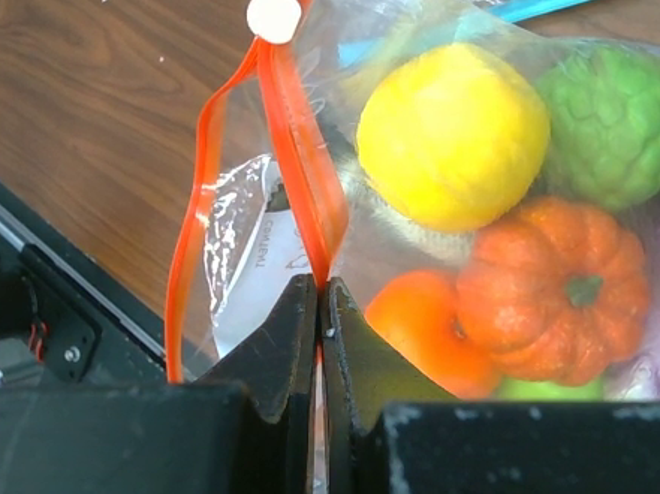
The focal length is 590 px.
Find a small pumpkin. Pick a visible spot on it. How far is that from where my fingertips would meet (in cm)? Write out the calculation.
Where the fingertips would meet: at (319, 286), depth: about 14.9 cm
Small pumpkin: at (554, 282), depth: about 24.2 cm
Ahead = object depth - fingertip depth = 24.2 - 14.9 = 9.3 cm
Right of the fingertips: about 9.6 cm
Down from the fingertips: about 0.9 cm
Total distance = sqrt(ahead^2 + right^2 + down^2) = sqrt(9.3^2 + 9.6^2 + 0.9^2) = 13.4 cm
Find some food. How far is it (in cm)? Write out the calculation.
Pixel: (454, 127)
Edges: (389, 202), (517, 74)
Size in pixels = sqrt((517 - 389)^2 + (202 - 74)^2) = 181 px
Real size: about 7.4 cm
Depth = focal length * real size / size in pixels = 590 * 7.4 / 181 = 24.1 cm
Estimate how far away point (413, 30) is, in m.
0.25
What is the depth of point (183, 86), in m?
0.47
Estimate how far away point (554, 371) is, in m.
0.24
